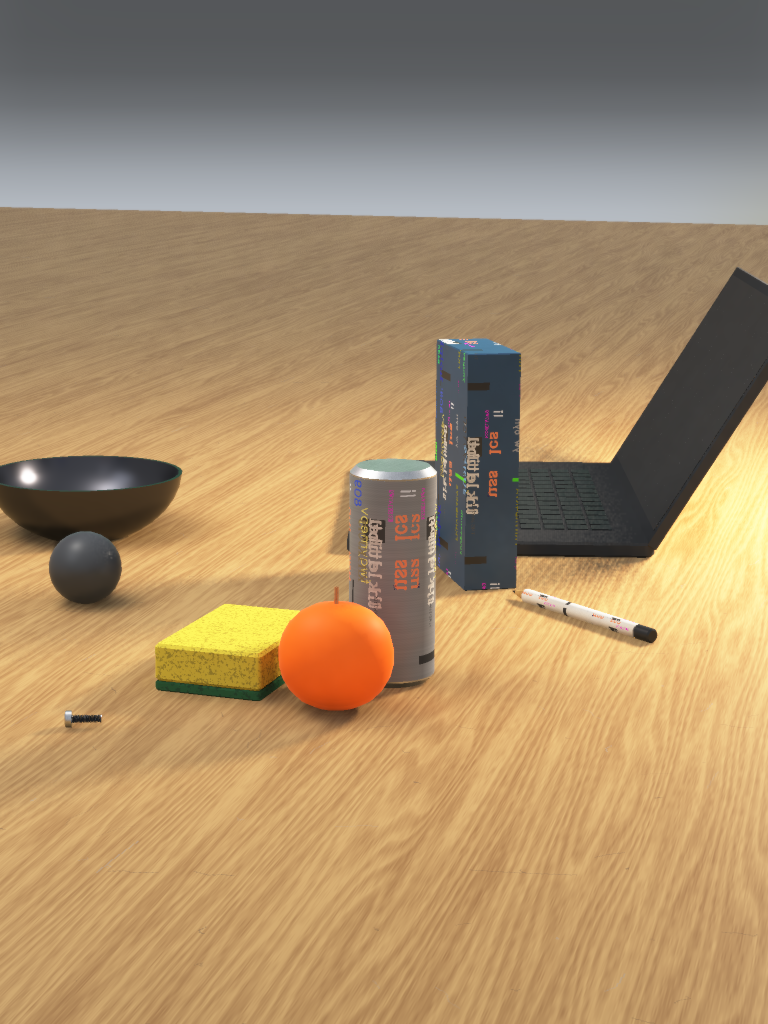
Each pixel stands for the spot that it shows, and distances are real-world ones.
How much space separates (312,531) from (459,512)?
0.735 ft

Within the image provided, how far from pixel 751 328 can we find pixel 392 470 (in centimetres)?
56.4

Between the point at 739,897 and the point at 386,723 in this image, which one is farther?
the point at 386,723

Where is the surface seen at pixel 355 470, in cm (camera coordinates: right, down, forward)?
(-1.7, -2.5, 122.7)

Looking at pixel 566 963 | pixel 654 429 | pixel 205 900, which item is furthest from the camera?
pixel 654 429

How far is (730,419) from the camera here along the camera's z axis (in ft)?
5.14

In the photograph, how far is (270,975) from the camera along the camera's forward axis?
0.84 metres

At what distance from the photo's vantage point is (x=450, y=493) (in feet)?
4.95

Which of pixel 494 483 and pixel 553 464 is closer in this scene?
pixel 494 483

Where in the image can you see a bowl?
(87, 507)

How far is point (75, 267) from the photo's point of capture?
4.14m

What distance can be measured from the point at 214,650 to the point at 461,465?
327 millimetres

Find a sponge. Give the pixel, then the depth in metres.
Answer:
[225, 654], 1.210 metres

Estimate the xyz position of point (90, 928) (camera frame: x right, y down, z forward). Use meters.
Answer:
(-0.127, 0.181, 0.881)

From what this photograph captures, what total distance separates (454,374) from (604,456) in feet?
1.90

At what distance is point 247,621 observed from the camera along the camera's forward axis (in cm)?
127.8

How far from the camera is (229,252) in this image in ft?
14.93

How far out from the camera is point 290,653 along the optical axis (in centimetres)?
117.3

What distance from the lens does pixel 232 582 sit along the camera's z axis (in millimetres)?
1502
